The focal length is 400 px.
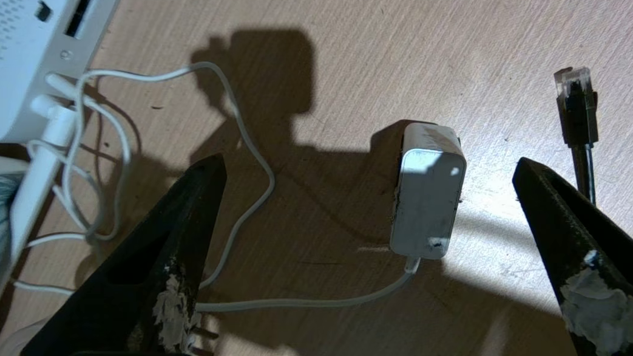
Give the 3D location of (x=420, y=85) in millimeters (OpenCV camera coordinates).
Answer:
(61, -54, 229)

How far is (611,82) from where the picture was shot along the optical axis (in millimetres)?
209

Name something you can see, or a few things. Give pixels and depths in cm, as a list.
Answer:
- adapter (427, 195): 17.1 cm
- router (3, 41): 23.7 cm

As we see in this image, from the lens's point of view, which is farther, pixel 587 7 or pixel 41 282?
pixel 41 282

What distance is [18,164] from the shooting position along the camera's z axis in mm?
263

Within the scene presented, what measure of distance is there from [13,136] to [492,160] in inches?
11.42

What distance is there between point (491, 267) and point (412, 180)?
0.321 ft

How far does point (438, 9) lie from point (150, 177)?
0.674 ft

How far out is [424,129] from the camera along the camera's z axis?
204mm

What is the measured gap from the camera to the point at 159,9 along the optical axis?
0.26 metres

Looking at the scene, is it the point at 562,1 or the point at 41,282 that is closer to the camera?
the point at 562,1

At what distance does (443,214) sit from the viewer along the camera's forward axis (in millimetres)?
173

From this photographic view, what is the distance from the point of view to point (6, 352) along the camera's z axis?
0.949 ft

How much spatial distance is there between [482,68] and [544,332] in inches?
6.18

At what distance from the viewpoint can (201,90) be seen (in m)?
0.25

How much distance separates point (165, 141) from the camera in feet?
0.85

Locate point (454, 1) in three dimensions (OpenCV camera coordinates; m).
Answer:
(0.079, -0.100, 0.223)
